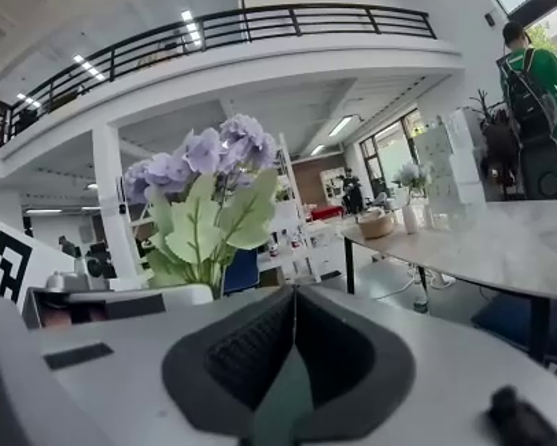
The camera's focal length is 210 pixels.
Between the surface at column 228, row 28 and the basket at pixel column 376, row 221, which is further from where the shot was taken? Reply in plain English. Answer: Comparing how far the basket at pixel column 376, row 221 and the surface at column 228, row 28 are from the camera, the farther is the surface at column 228, row 28.
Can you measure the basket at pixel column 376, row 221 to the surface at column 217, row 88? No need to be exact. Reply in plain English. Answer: A string stretched from the basket at pixel column 376, row 221 to the surface at column 217, row 88 would measure 2.2 m.
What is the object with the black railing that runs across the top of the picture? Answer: An upper-level balcony or walkway
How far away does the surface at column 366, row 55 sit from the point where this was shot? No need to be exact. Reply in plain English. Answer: Along the camera's viewing axis, the surface at column 366, row 55 is 2.0 m out.
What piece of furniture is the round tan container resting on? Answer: The table on the right
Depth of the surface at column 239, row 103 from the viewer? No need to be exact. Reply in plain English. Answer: The surface at column 239, row 103 lies at roughly 2.9 m from the camera.
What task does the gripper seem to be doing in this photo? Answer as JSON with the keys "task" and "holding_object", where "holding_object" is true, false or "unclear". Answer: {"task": "unclear; the gripper is over a table facing a bunch of flowers", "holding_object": "unclear"}
